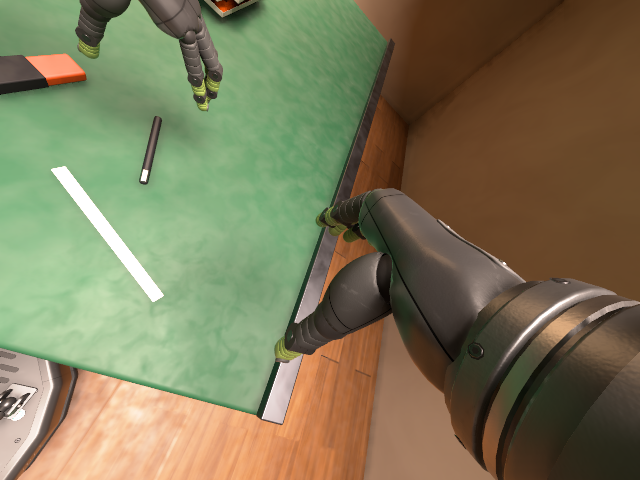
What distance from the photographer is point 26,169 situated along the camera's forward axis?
0.957 ft

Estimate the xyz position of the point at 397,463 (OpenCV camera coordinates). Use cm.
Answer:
(36.7, 105.9, 108.2)

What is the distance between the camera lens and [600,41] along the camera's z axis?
4.588 feet

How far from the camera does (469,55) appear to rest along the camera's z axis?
227.6 centimetres

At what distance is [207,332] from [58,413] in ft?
2.055

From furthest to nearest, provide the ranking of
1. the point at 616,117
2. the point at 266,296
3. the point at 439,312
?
the point at 616,117 → the point at 266,296 → the point at 439,312

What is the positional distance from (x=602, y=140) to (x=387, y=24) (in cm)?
213.0

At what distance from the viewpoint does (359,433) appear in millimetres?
1231

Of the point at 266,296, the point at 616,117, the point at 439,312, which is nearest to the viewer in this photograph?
the point at 439,312

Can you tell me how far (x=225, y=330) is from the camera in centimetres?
36.2

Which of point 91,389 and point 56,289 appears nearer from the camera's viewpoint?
point 56,289

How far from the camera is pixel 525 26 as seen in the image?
6.640ft

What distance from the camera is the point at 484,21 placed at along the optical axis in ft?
6.782

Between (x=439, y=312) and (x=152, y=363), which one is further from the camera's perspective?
(x=152, y=363)

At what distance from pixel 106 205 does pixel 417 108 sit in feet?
10.721

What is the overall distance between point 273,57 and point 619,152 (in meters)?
1.534

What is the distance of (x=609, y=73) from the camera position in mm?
1252

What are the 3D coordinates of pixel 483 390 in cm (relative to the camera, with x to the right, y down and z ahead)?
(3.8, 3.5, 5.3)

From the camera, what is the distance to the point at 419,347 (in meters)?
0.075

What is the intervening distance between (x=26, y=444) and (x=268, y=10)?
4.195 feet

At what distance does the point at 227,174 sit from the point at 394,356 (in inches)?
55.52

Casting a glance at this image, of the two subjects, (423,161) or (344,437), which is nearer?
(344,437)

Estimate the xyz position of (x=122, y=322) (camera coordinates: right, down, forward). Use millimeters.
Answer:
(-257, 107, 298)
